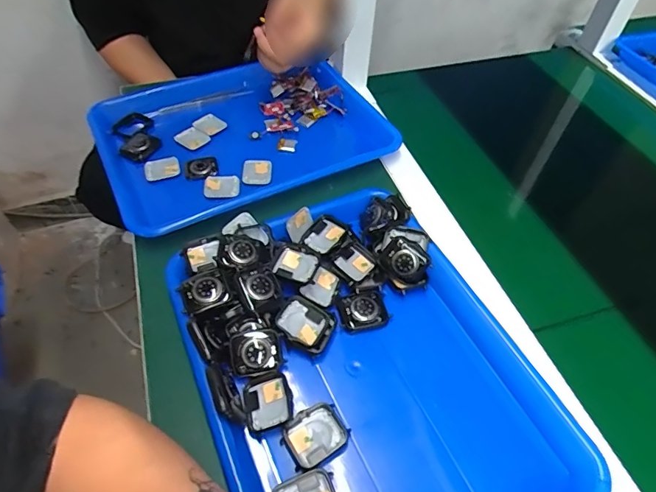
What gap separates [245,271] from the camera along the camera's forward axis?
0.386 m

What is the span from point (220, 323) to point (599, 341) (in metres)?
0.380

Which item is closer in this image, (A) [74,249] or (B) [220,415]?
(B) [220,415]

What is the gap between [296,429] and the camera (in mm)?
344

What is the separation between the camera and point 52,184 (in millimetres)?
1286

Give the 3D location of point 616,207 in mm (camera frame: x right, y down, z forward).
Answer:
(1120, -150, 1730)

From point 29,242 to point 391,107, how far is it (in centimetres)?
123.0

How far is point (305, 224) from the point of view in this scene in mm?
453

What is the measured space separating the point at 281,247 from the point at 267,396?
13.5 cm

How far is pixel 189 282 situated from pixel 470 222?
0.599m

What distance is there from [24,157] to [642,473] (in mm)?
1457

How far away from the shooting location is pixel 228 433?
12.83 inches

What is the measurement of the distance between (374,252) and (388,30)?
1050 millimetres

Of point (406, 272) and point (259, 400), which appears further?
point (406, 272)

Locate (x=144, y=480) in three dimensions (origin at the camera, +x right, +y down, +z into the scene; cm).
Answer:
(-10.9, 13.9, 26.1)

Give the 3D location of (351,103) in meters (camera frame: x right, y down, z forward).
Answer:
(0.032, -0.192, 0.593)

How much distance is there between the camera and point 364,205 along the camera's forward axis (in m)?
0.472

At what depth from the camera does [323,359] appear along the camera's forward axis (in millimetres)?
382

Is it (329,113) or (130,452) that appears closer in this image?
(130,452)

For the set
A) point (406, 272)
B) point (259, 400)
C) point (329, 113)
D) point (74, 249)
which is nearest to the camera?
point (259, 400)

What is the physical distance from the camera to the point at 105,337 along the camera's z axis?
3.902ft

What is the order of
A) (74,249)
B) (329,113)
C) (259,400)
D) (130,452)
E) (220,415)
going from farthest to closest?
(74,249), (329,113), (259,400), (220,415), (130,452)

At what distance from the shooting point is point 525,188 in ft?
3.073
